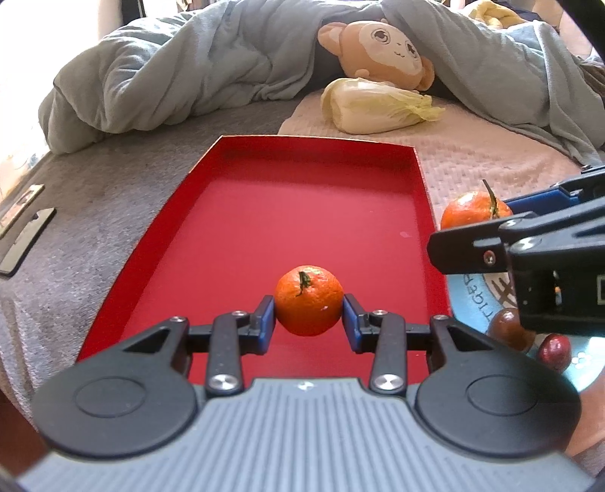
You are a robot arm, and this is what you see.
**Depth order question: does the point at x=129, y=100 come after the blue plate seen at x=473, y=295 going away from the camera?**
Yes.

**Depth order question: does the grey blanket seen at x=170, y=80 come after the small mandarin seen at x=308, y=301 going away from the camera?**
Yes.

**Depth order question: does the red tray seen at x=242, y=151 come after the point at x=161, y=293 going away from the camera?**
Yes.

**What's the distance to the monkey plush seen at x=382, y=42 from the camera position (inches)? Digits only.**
15.7

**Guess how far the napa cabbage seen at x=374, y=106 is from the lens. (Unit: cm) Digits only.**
36.0

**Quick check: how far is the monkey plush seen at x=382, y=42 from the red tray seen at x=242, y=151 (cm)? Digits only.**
32.2

